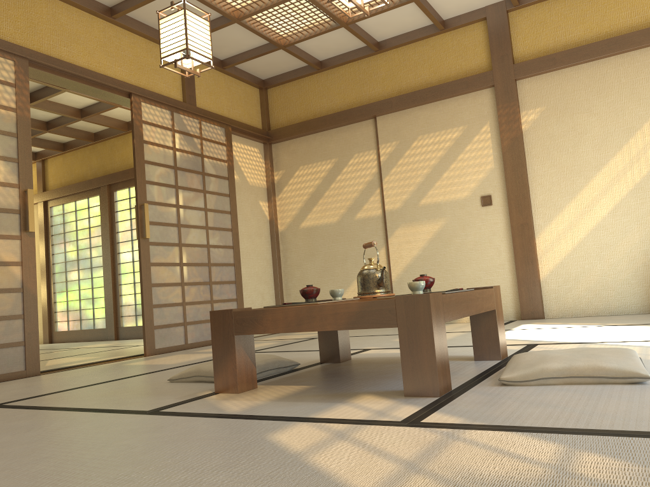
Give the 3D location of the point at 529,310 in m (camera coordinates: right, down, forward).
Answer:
(1.85, 0.60, 5.10)

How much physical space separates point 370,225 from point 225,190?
158cm

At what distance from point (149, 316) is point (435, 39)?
3858 millimetres

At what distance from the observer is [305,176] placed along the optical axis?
6.50 meters

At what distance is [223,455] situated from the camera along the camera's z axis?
1407 mm

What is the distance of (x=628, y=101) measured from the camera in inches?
190

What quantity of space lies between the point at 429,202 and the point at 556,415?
4291mm

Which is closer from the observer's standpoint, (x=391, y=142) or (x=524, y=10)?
(x=524, y=10)

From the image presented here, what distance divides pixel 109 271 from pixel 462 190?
5166mm

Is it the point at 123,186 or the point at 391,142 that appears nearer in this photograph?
the point at 391,142

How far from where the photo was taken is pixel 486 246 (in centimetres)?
540

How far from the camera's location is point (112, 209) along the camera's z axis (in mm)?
8118

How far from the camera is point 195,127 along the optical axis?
219 inches

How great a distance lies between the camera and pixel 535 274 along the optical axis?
5.09 m

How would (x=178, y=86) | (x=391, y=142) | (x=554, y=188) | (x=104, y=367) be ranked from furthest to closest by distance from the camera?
(x=391, y=142)
(x=178, y=86)
(x=554, y=188)
(x=104, y=367)

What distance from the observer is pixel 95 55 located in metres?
4.74

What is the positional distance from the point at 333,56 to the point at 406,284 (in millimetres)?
2640

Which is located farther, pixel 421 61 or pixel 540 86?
pixel 421 61

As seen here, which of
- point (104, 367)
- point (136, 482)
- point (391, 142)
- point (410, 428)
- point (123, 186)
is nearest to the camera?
point (136, 482)

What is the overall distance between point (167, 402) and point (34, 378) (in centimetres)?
189

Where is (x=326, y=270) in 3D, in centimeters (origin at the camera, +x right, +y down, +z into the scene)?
(1, 30, 632)

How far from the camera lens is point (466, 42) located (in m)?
5.56

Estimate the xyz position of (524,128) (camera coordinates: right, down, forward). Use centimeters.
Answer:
(185, -107, 525)
